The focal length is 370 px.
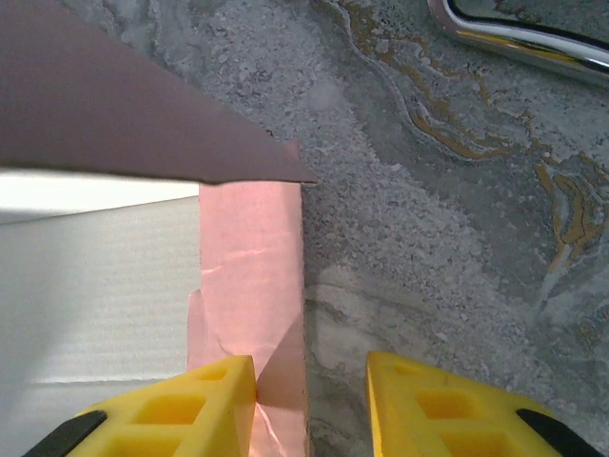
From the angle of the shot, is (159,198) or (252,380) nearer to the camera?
(252,380)

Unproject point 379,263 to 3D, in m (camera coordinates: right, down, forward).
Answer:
(0.025, 0.012, 0.126)

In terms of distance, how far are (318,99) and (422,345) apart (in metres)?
0.095

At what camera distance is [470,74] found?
131mm

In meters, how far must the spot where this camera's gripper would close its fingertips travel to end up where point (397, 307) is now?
0.042

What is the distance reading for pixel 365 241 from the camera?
12.8cm

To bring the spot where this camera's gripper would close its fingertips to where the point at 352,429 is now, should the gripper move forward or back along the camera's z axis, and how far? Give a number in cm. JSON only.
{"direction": "forward", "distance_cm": 2.5}

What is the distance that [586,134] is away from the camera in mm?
119

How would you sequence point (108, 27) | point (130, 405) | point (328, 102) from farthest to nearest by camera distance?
point (108, 27) → point (328, 102) → point (130, 405)

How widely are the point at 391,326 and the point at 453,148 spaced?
64mm

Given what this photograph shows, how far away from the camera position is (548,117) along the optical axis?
0.123 meters

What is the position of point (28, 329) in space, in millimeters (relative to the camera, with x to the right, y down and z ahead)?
(-113, 41, 150)

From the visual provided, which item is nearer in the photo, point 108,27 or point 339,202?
point 339,202

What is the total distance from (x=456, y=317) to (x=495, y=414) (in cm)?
5.9

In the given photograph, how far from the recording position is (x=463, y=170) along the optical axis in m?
0.125

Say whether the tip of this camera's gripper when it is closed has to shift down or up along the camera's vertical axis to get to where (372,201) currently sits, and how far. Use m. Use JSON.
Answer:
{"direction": "up", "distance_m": 0.045}

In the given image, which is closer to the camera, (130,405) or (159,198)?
(130,405)

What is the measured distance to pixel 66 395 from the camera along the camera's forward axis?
0.141 m

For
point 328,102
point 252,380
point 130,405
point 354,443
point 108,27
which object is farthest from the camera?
point 108,27

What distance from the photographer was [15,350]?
0.150 m

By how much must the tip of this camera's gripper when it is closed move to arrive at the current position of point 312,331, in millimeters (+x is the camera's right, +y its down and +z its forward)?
(1, 0, 33)

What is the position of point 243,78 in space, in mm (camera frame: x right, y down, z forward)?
(-25, -61, 150)

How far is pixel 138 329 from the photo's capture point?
140 mm

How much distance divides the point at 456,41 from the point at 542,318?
0.100 m

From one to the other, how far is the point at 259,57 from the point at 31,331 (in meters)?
0.145

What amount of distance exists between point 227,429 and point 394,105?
115mm

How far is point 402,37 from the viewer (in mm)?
138
